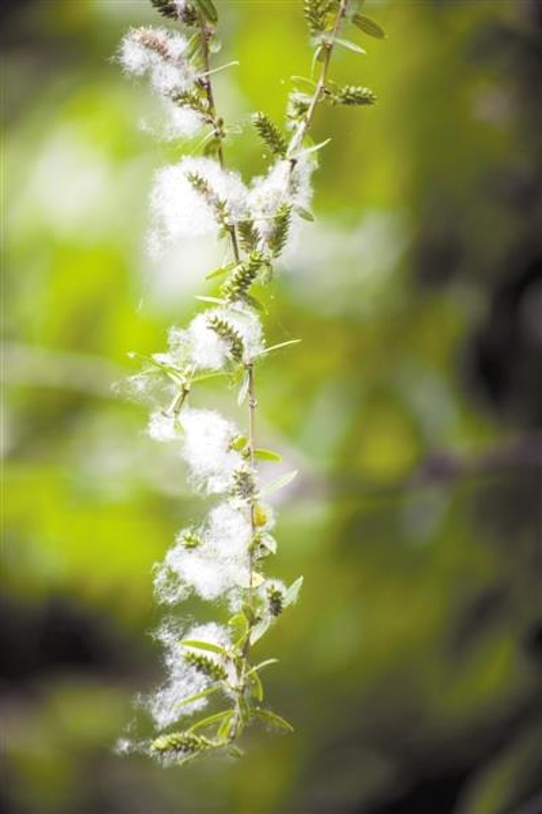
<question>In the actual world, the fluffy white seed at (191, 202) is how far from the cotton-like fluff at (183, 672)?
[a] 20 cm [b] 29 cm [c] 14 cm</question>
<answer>c</answer>
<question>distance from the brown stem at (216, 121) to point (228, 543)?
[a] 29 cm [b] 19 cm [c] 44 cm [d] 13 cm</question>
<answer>d</answer>
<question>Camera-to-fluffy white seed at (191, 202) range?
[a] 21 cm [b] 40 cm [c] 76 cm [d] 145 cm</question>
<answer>b</answer>
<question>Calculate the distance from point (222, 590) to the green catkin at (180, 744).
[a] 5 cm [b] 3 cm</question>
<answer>a</answer>
